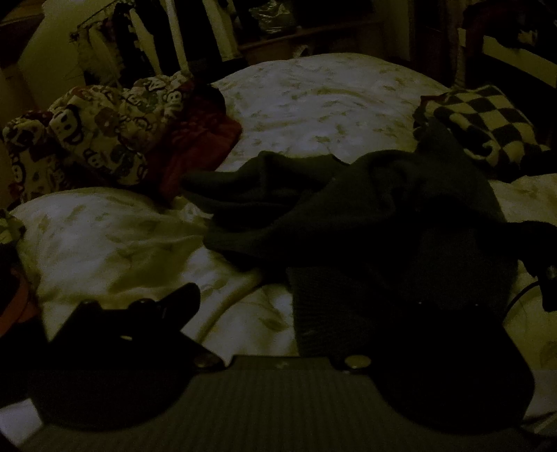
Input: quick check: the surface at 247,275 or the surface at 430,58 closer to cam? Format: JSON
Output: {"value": "surface at 247,275"}
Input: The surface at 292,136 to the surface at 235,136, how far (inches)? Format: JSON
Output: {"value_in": 7}
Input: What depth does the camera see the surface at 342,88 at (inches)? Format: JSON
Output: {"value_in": 25}
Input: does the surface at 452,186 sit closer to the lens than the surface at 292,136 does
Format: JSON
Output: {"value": true}
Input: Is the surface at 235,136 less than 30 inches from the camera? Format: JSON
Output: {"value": true}
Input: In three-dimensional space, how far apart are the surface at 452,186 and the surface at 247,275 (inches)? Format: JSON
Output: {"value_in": 10}
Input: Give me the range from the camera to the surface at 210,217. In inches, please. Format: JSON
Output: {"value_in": 17}
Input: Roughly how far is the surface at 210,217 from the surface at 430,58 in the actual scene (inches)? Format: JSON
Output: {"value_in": 81}
